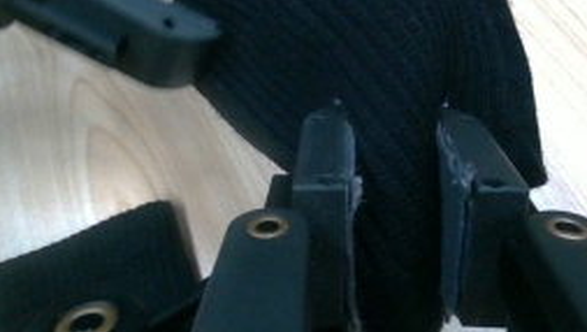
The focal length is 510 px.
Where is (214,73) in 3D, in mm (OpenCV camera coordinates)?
(-19, -23, 125)

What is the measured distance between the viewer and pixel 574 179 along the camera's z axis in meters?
0.187

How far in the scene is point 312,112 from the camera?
0.105 m

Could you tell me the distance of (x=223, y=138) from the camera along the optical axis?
0.696 ft

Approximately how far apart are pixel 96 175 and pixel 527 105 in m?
0.165

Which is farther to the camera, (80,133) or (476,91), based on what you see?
(80,133)

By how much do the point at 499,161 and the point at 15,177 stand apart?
198mm

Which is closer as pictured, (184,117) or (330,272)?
(330,272)

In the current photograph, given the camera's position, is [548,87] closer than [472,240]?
No

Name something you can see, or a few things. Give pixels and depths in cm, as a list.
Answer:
- black knitted sock (358, 1): 9.6 cm

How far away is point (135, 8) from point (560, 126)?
17.5 centimetres

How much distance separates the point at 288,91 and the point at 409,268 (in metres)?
0.044

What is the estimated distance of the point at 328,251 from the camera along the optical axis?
75 mm

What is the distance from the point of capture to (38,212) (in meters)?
0.206

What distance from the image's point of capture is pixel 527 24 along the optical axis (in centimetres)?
22.3

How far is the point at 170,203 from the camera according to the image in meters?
0.200

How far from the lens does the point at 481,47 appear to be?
0.102m

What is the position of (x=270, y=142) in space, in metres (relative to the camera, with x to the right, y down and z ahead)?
(-0.005, -0.006, 0.119)
